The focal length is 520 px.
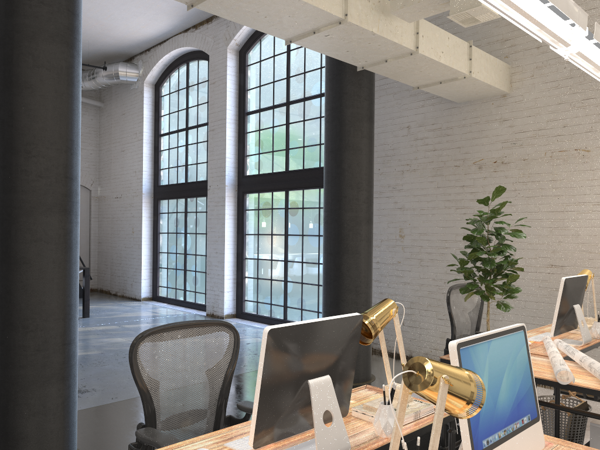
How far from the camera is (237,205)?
30.3 ft

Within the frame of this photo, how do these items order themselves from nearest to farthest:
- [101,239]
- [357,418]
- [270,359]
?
[270,359] < [357,418] < [101,239]

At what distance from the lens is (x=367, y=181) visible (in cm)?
531

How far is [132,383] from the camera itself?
5173 millimetres

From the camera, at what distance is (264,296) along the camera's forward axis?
8.77 meters

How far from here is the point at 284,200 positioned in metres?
8.43

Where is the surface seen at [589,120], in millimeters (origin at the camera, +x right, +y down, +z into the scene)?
(2729, -1063, 4903)

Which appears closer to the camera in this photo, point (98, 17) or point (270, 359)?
point (270, 359)

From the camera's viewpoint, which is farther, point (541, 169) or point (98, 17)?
point (98, 17)

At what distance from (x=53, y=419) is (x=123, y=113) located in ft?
32.4

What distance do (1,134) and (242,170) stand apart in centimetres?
610

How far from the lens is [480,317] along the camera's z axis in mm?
4478

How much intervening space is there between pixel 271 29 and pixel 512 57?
295 cm

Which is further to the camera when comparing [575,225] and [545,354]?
[575,225]

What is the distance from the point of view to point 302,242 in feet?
26.6

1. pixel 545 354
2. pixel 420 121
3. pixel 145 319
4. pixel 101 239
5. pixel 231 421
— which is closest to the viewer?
pixel 231 421

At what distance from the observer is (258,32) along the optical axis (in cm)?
886

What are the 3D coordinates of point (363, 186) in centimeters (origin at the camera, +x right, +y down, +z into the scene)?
(65, -47, 528)

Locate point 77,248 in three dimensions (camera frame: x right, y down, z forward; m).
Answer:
(-1.45, 0.10, 3.38)

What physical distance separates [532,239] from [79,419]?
4505mm

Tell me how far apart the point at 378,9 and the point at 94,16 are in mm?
7423

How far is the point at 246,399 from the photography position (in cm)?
472

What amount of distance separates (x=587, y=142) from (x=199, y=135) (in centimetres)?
717
